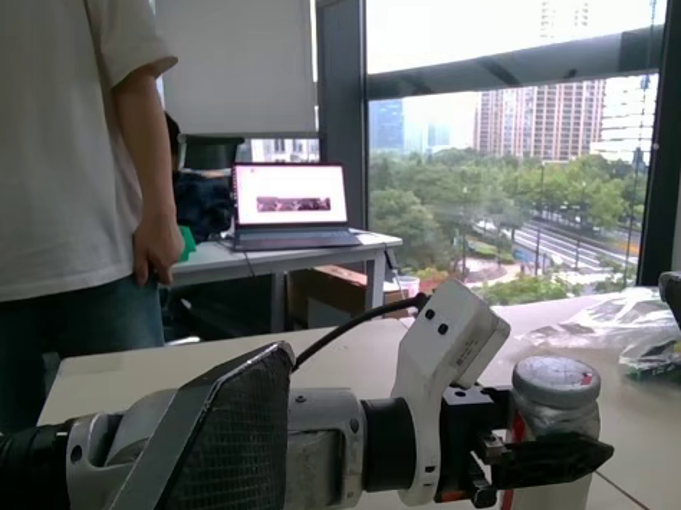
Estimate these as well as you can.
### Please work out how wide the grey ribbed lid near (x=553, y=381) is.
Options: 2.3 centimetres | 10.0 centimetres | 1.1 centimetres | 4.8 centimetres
4.8 centimetres

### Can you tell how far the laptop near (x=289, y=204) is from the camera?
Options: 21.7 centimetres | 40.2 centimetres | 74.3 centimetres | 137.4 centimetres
137.4 centimetres

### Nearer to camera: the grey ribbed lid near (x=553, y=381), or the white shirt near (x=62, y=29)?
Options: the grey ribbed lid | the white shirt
the grey ribbed lid

